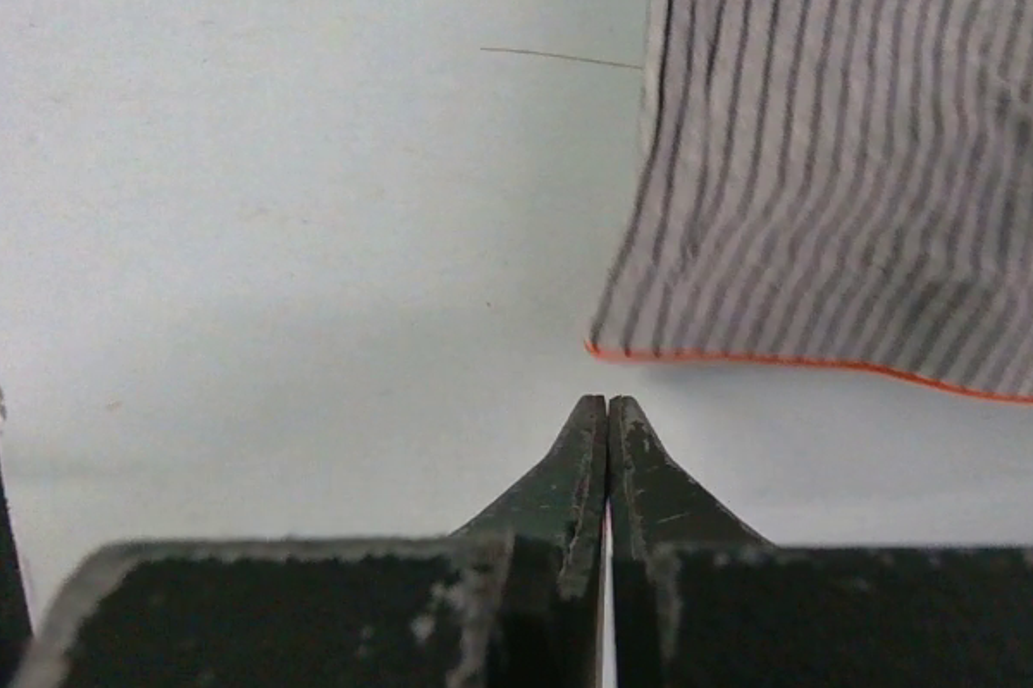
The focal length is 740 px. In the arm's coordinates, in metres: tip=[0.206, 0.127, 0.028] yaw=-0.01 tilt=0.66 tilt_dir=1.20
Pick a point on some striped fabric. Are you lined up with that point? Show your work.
Striped fabric: pixel (961, 90)
Spot straight below the gripper: (583, 377)
Error right in the picture ≈ 0.083 m
Error up in the picture ≈ 0.064 m
Picture right, in the arm's axes = (cos(yaw), sin(yaw)) = (cos(-0.01), sin(-0.01)) = (1.000, -0.010)
Picture up, in the arm's axes = (-sin(yaw), cos(yaw)) = (0.010, 1.000)
Move = error right × picture right + error up × picture up = 0.083 × (1.000, -0.010) + 0.064 × (0.010, 1.000) = (0.084, 0.063) m
Goal = tip + move = (0.206, 0.127) + (0.084, 0.063) = (0.290, 0.190) m
Length of the move = √(0.084² + 0.063²) = 0.105 m
Lined up (within 0.02 m)? 0.105 ≥ 0.02, so no
